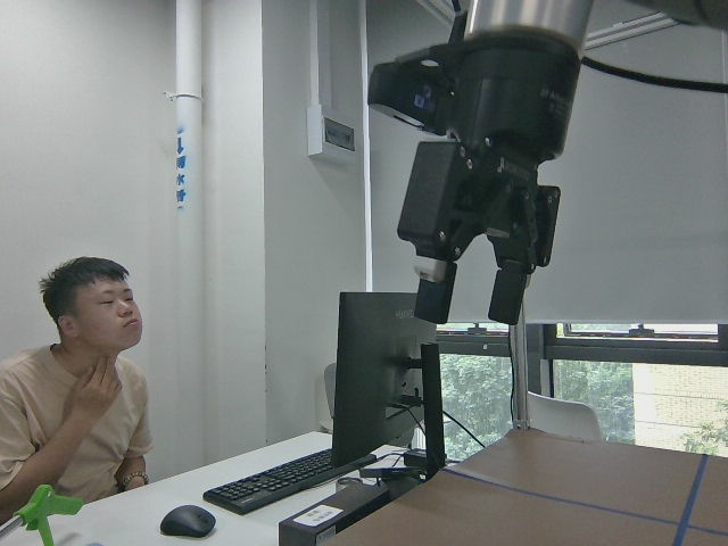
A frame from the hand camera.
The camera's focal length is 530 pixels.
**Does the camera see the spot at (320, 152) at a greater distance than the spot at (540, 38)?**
yep

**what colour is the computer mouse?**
The mouse is black.

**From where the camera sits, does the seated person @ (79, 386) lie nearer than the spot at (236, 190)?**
yep

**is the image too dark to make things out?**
No, the scene is bright enough to make things out clearly.

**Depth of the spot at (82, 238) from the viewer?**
233cm

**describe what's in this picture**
A person in a light peach T-shirt sits at a white desk with a monitor, keyboard and mouse, while a black robot gripper hangs above a brown tabletop marked with blue lines.

